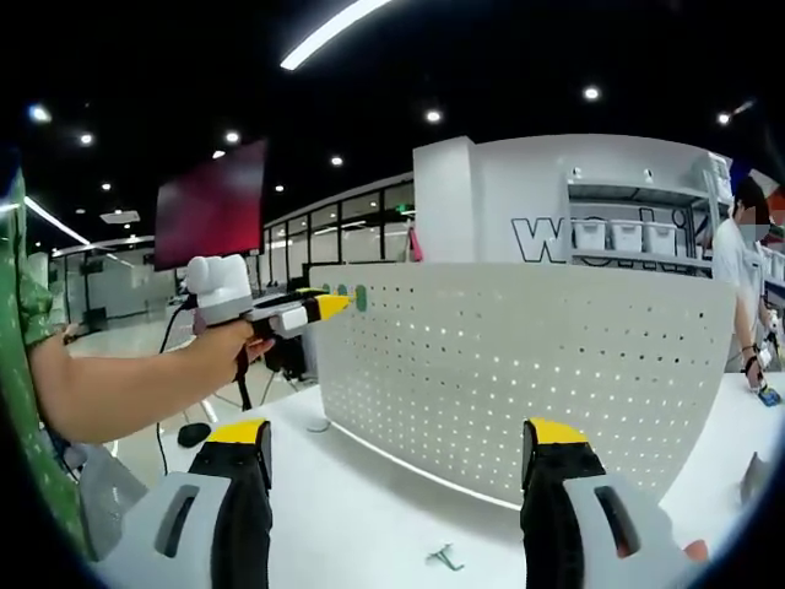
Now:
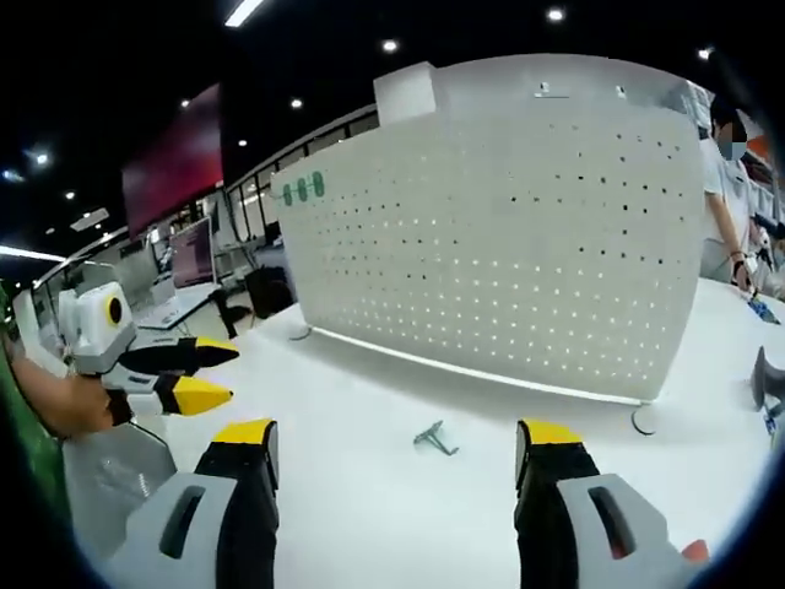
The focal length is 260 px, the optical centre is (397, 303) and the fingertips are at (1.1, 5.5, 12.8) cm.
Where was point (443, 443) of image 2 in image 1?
[451, 560]
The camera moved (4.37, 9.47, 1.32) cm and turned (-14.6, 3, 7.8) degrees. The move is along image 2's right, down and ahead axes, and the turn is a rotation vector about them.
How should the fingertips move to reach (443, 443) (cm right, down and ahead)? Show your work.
Same point in image 1: (451, 560)
Lens distortion: too large to triangulate
Depth: about 27.2 cm
Right of the camera: about 5.5 cm
Down from the camera: about 16.6 cm
From the fingertips = (right, down, depth) - fingertips = (5.5, 16.6, 27.2) - (1.1, 5.5, 12.8) = (4.4, 11.1, 14.4) cm
Would the fingertips close on that exact spot? no
